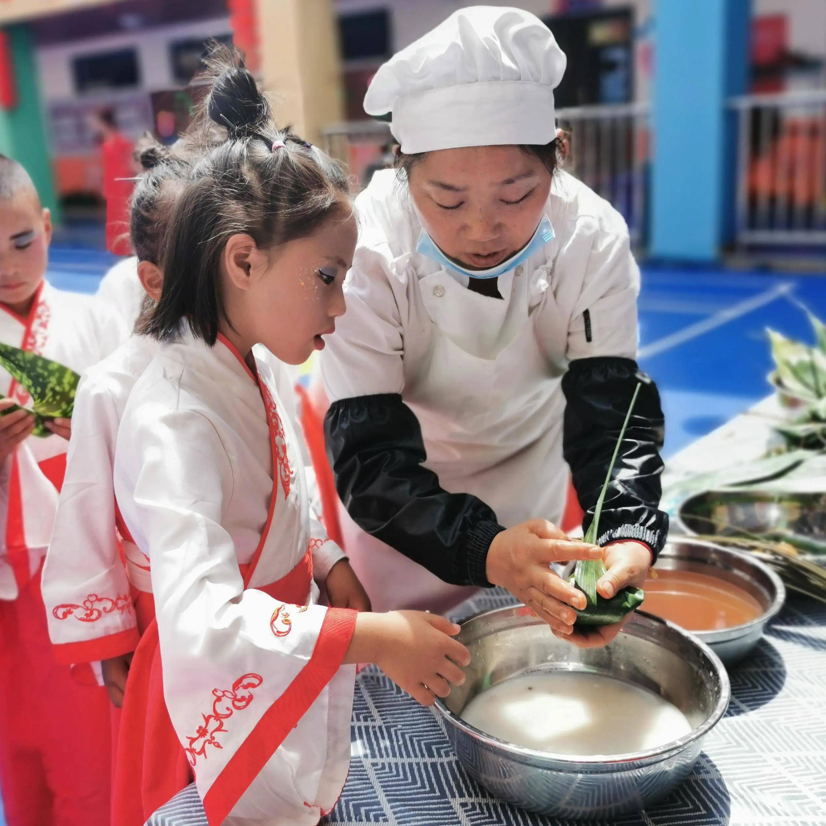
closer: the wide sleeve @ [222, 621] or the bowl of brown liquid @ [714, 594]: The wide sleeve
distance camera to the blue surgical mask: 168 centimetres
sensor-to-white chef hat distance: 157 centimetres
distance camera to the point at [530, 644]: 158 centimetres
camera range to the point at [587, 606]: 142 centimetres
